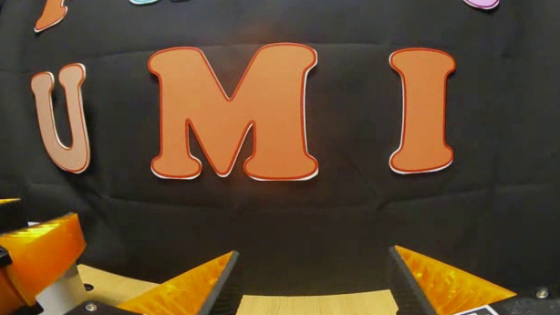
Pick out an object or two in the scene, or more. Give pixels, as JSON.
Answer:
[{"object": "white bin", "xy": [61, 301]}]

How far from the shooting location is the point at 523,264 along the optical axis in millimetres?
581

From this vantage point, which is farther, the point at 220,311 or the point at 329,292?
the point at 329,292

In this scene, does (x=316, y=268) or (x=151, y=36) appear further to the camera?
(x=316, y=268)

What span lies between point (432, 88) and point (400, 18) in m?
0.187

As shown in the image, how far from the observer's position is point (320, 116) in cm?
55.8

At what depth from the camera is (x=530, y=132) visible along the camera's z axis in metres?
0.522

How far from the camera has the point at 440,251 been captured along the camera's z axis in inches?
23.69

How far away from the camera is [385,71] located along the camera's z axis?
0.536 m

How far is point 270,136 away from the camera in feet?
1.860

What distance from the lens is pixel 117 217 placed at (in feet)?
2.099

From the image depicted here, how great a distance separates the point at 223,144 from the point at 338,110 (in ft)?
0.792

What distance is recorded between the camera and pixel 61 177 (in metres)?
0.637

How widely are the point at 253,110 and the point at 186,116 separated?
0.458ft

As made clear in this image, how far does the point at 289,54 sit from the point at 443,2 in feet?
1.312

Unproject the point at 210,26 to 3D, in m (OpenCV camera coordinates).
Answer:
(-0.157, -0.314, 0.553)

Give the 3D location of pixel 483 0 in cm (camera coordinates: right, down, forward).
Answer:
(50.3, -42.8, 48.3)

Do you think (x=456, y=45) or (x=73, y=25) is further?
(x=73, y=25)
